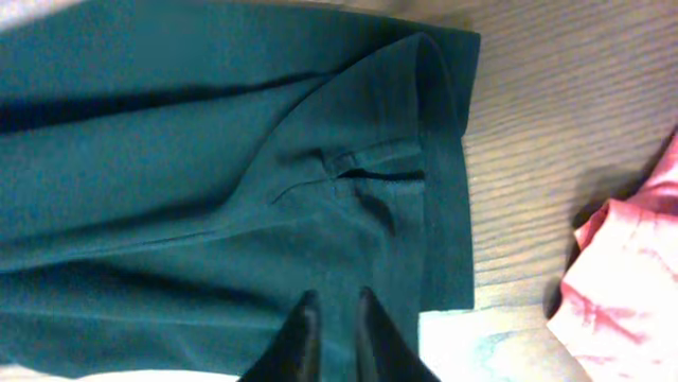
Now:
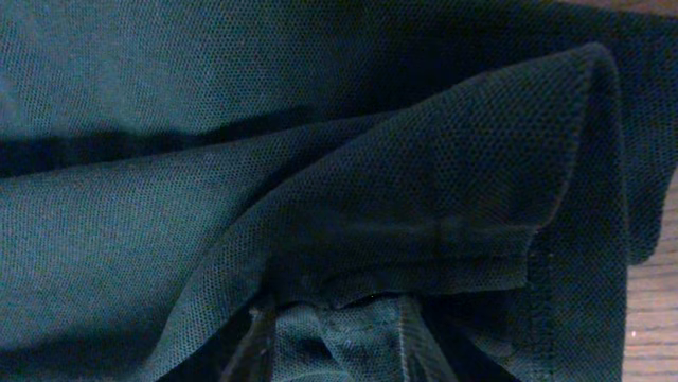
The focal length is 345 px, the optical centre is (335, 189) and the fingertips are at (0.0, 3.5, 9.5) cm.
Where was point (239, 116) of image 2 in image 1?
[276, 75]
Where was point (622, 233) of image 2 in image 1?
[454, 119]
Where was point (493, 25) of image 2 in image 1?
[389, 35]
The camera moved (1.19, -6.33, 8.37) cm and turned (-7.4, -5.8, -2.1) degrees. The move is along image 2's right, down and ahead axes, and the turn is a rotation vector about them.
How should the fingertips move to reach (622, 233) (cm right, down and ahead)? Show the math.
Same point in image 1: (454, 119)
Lens distortion: small
Corrected for the turn = (454, 119) rotated by (7.4, 5.8, 2.1) degrees = (503, 72)
Shift in y = 72 - 233 = -161 px
Pixels from centre = 72 - 189 = -117 px
Depth = (focal length * move down - pixels from centre * move ahead) / shift = (345 * (-6.33) - (-117) * 8.37) / (-161) = (-2183.85 - (-979.29)) / (-161) = -1204.56 / (-161) = 7.5 cm
Right of the camera = (x - centre x) * depth / focal length = (622 - 335) * 7.5 / 345 = 6.2 cm
Down from the camera = (y - centre y) * depth / focal length = (233 - 189) * 7.5 / 345 = 1.0 cm
Offset = (right, down, depth) - fingertips = (6.2, 1.0, 7.5) - (0.0, 3.5, 9.5) = (6.2, -2.5, -2.0) cm
Between the fingers? no
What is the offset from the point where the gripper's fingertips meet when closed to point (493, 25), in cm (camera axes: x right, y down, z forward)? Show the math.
Same point in image 1: (389, 35)
Lens distortion: small
Corrected for the turn = (389, 35) rotated by (7.4, 5.8, 2.1) degrees = (438, -23)
Shift in x = 438 - 493 = -55 px
Pixels from centre = 438 - 335 = 103 px
Depth = (focal length * move right - pixels from centre * move ahead) / shift = (345 * 1.19 - 103 * 8.37) / (-55) = (410.55 - 862.11) / (-55) = -451.56 / (-55) = 8.2 cm
Right of the camera = (x - centre x) * depth / focal length = (493 - 335) * 8.2 / 345 = 3.8 cm
Down from the camera = (y - centre y) * depth / focal length = (25 - 189) * 8.2 / 345 = -3.9 cm
Offset = (right, down, depth) - fingertips = (3.8, -3.9, 8.2) - (0.0, 3.5, 9.5) = (3.8, -7.4, -1.3) cm
Between the fingers? no
